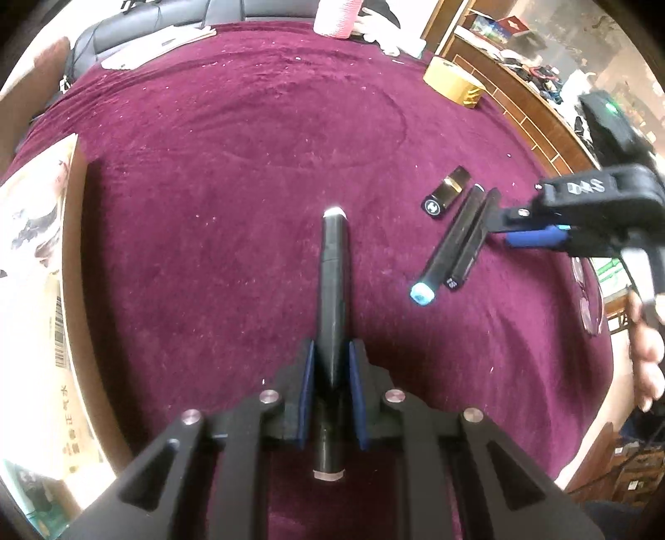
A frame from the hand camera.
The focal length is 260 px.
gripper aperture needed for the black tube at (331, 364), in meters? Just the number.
0.016

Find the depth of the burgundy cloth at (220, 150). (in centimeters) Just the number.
16.3

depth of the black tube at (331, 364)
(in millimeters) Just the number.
112

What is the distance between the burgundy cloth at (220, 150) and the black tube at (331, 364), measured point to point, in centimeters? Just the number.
16.9

